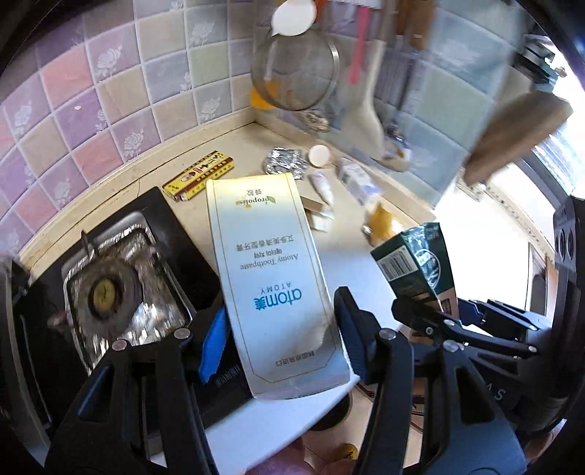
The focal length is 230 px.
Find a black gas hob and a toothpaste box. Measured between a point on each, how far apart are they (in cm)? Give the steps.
Black gas hob: pixel (222, 399), depth ≈ 22.5 cm
Toothpaste box: pixel (287, 337), depth ≈ 10.0 cm
Difference across the image ≈ 18.7 cm
Depth difference = 22.5 - 10.0 = 12.5 cm
Straight-line distance = √(difference across the image² + depth difference²) = √(18.7² + 12.5²) = 22.5 cm
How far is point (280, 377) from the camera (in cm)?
9.2
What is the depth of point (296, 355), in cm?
9.7
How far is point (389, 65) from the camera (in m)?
0.266
